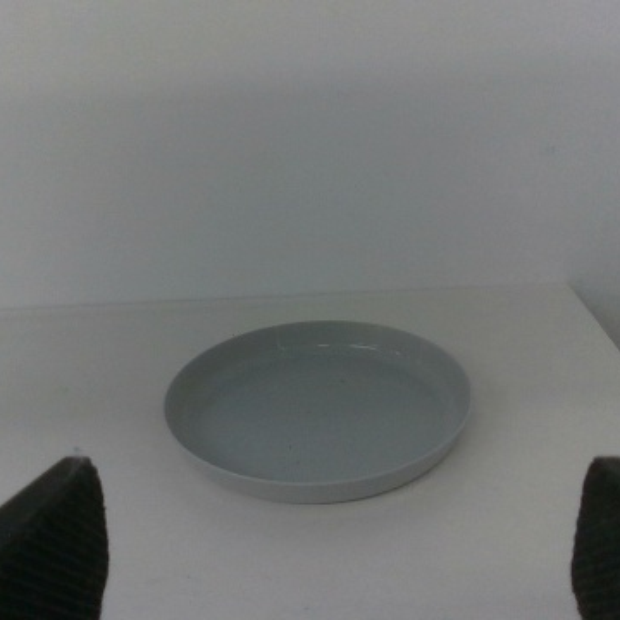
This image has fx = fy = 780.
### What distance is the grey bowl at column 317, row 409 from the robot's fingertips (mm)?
373

